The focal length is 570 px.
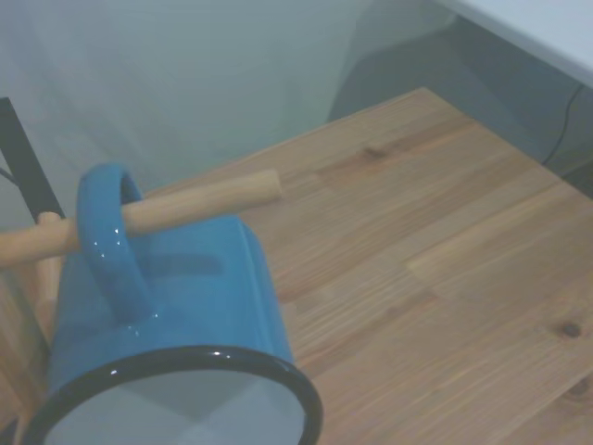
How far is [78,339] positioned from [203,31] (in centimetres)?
67.4

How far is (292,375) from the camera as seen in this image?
0.16 metres

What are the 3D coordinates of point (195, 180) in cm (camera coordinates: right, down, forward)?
(-8.8, -4.0, 50.1)

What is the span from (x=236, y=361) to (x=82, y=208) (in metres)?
0.06

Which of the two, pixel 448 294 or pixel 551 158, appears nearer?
pixel 448 294

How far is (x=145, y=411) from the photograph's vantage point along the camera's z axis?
156 mm

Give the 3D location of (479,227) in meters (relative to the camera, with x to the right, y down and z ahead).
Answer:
(0.150, 0.002, 0.464)

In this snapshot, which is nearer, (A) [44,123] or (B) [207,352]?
(B) [207,352]

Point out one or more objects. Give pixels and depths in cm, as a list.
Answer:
- blue loop handle [112,241]: 14.8 cm
- mug [168,324]: 15.6 cm

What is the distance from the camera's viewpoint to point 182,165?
2.935 ft

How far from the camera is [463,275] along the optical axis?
0.43 metres

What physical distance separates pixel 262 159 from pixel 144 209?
0.37 m

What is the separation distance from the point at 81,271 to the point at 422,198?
354mm

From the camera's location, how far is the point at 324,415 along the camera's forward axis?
0.35 metres

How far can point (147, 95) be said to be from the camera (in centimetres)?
78.3

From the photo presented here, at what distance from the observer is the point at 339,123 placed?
1.854 ft

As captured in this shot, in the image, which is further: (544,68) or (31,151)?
(544,68)

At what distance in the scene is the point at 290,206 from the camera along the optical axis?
1.573ft
